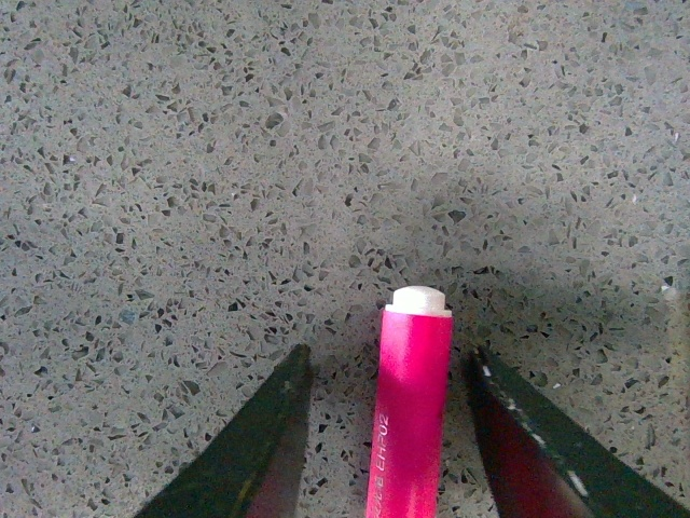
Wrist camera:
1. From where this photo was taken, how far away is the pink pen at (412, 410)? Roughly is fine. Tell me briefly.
The pink pen at (412, 410) lies at roughly 0.09 metres from the camera.
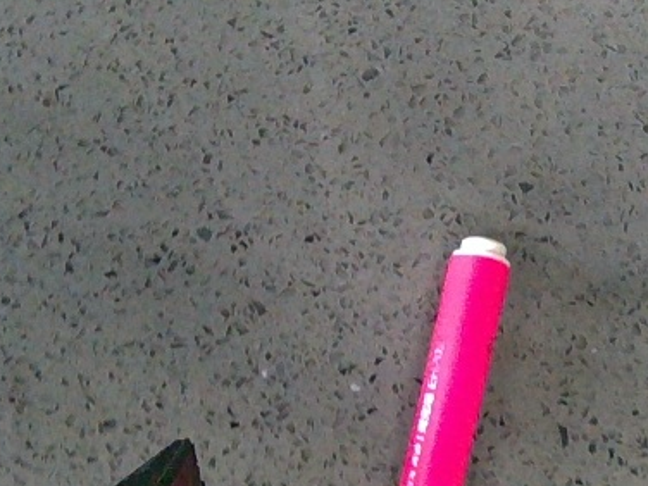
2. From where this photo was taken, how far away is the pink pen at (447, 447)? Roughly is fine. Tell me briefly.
The pink pen at (447, 447) lies at roughly 0.16 metres from the camera.
